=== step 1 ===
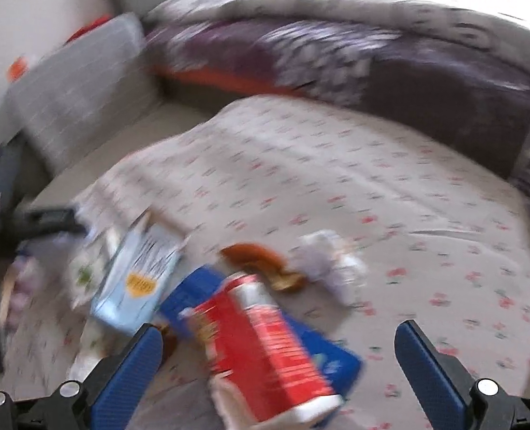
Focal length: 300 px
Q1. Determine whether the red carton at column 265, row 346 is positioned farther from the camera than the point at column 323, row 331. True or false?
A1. False.

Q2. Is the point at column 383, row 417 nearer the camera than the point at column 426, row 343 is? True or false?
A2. False.

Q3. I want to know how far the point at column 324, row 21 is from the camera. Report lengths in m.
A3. About 0.585 metres.

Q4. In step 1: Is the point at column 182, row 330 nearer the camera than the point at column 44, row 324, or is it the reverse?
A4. The point at column 182, row 330.

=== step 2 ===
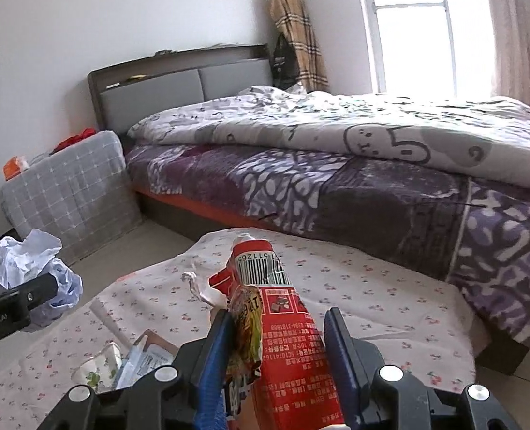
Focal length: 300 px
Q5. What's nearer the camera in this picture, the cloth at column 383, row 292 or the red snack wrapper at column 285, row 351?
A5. The red snack wrapper.

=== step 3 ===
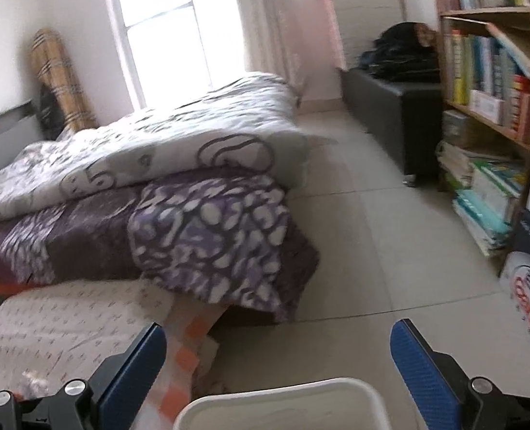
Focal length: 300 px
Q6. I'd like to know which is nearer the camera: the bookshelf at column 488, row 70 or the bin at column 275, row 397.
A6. The bin.

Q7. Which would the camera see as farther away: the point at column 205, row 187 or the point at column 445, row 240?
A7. The point at column 445, row 240.

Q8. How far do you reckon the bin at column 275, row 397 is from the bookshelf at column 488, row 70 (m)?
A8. About 0.919 metres.

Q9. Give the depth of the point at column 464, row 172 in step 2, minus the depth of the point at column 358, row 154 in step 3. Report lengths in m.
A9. -0.968 metres.

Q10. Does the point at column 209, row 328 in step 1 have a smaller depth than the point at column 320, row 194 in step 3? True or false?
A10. True.

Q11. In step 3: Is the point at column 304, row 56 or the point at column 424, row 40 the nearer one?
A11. The point at column 424, row 40.

